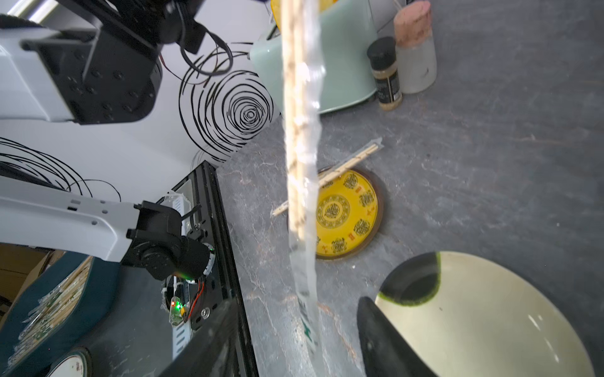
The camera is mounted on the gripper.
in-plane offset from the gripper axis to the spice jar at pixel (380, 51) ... Right by 12.2cm, up by 11.6cm.
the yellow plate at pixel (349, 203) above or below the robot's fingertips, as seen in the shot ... Above.
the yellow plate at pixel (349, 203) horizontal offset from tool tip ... Right by 8.0cm.
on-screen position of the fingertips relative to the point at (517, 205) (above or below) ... Below.
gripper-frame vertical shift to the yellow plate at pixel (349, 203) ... Down by 7.8cm.
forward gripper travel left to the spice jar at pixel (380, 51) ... 29.9cm.
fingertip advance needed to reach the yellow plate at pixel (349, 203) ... 21.9cm.
